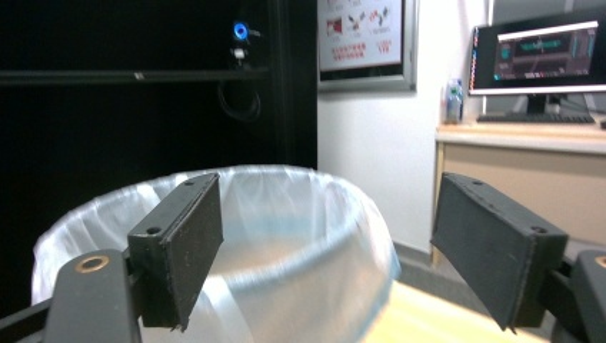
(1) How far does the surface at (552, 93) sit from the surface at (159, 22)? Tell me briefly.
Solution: About 178.5cm apart.
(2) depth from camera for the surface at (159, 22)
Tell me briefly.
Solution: Approximately 122.1cm.
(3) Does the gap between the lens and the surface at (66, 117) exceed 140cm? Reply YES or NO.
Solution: NO
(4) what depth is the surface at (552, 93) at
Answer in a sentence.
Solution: Its depth is about 146.5cm.
